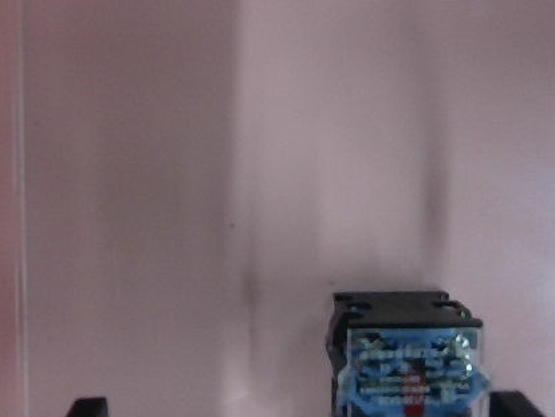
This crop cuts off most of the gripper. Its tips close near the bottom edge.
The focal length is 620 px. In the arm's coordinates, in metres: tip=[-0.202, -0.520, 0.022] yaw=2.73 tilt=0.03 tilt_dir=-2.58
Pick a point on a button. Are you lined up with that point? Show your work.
Button: pixel (406, 376)
Where the gripper would land: (290, 383)
Error right in the image ≈ 0.026 m
Error up in the image ≈ 0.013 m
Image right, in the arm's axes = (cos(yaw), sin(yaw)) = (cos(2.73), sin(2.73)) = (-0.916, 0.400)
Image up, in the arm's axes = (-sin(yaw), cos(yaw)) = (-0.400, -0.916)
Move = error right · image right + error up · image up = 0.026 · (-0.916, 0.400) + 0.013 · (-0.400, -0.916) = (-0.029, -0.002) m
Goal = tip + move = (-0.202, -0.520) + (-0.029, -0.002) = (-0.231, -0.522) m
Length of the move = √((-0.029)² + (-0.002)²) = 0.029 m
Lined up (within 0.02 m)? 0.029 ≥ 0.02, so no
